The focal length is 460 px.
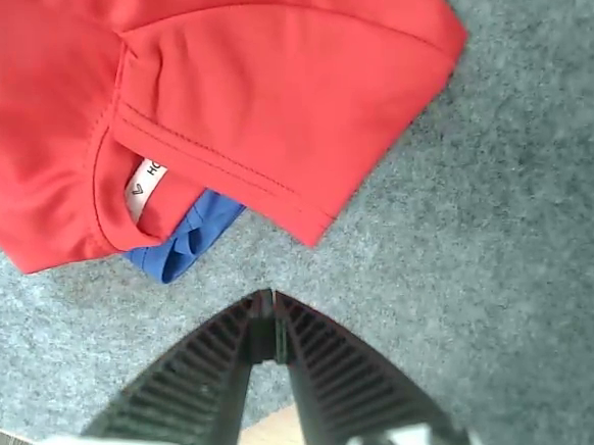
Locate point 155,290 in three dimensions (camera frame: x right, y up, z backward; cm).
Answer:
(-7.0, -3.4, -23.0)

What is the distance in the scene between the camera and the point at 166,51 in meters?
0.15

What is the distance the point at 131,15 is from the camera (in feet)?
0.47

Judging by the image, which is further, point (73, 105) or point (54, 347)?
point (54, 347)

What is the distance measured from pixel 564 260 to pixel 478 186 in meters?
0.05

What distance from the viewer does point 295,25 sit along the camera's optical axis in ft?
0.57

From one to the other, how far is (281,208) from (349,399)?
131mm

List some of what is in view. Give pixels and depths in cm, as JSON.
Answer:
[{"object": "red shirt", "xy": [201, 100], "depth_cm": 17.3}, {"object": "blue shirt", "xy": [181, 245], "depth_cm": 21.4}]

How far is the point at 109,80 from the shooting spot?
0.526 feet

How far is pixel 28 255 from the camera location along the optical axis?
0.20 metres

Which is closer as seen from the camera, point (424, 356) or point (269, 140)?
point (269, 140)

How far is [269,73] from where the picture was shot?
0.18 meters

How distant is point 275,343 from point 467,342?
0.454 ft

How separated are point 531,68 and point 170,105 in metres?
0.15

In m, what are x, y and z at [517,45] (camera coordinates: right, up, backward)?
(0.095, 0.076, -0.199)

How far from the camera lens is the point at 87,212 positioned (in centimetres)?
18.5

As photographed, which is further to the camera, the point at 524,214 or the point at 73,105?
the point at 524,214

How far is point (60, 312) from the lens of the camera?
0.777ft
